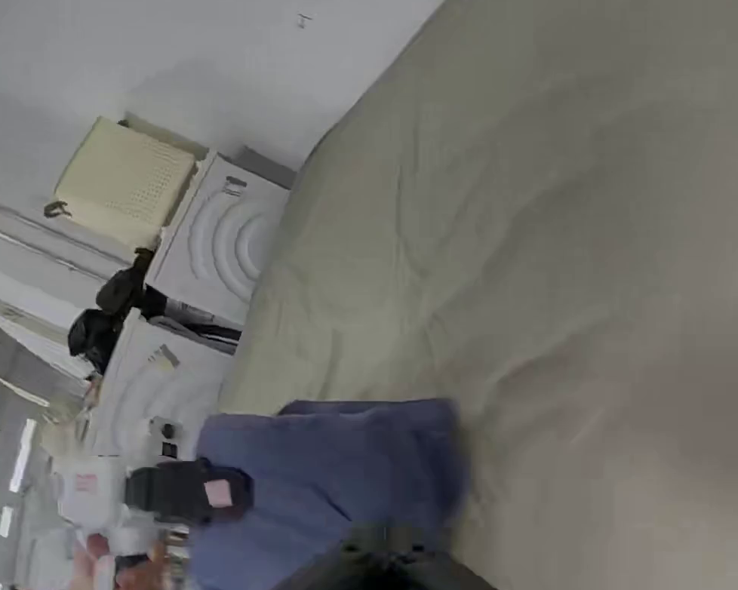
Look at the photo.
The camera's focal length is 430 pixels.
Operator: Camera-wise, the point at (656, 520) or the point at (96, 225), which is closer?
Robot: The point at (656, 520)
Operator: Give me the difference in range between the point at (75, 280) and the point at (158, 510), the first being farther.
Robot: Approx. 1.55m
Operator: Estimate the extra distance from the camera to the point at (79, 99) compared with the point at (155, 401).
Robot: Approx. 0.31m
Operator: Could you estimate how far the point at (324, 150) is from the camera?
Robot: Approx. 1.25m
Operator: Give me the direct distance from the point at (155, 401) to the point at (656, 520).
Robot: Approx. 1.26m
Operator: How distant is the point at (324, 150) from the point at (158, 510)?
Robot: Approx. 1.13m
